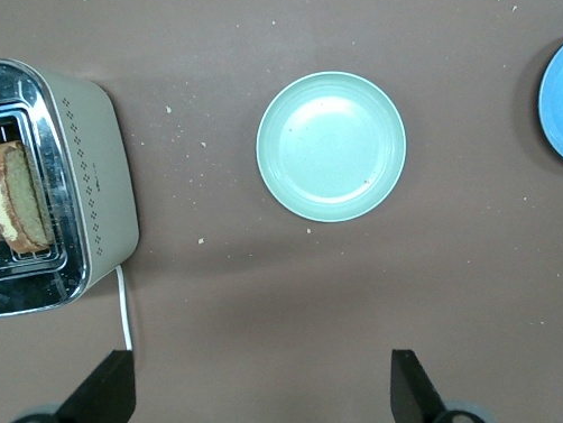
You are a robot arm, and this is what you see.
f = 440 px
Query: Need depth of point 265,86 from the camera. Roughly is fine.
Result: I'd say 23 inches.
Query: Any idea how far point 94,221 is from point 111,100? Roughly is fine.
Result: My estimate is 8 inches.
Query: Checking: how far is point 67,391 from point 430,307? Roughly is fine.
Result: roughly 21 inches
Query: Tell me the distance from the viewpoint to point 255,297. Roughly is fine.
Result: Maybe 25 inches.
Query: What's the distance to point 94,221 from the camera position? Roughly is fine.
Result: It's roughly 18 inches from the lens.
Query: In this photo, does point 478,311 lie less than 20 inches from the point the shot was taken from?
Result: no
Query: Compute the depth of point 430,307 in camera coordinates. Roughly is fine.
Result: The depth is 25 inches.
